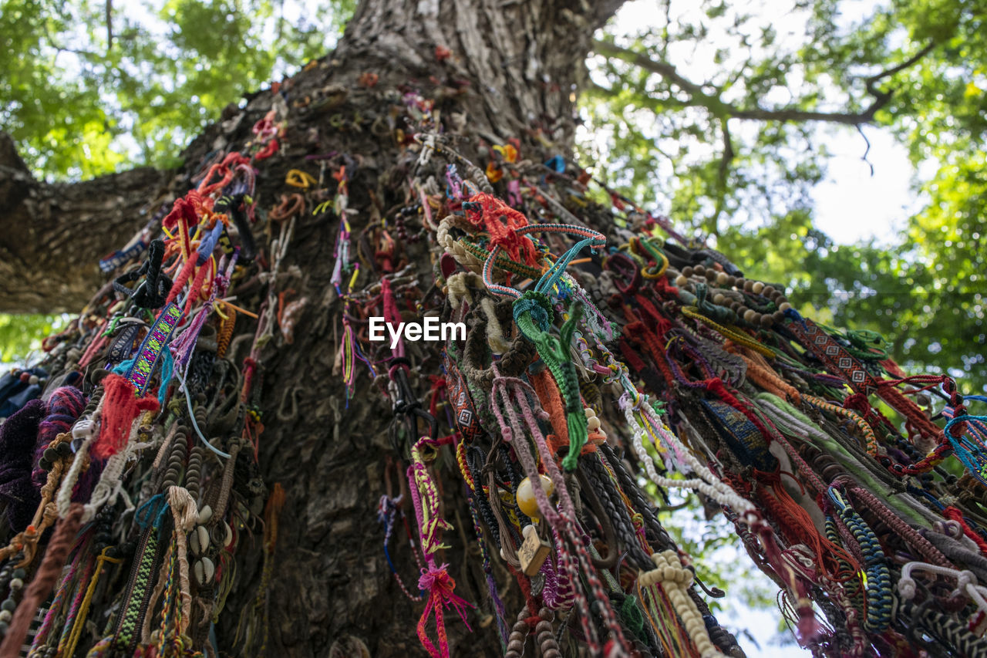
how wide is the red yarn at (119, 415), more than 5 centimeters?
No

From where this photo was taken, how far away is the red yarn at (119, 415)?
Roughly 42.3 centimeters from the viewpoint.

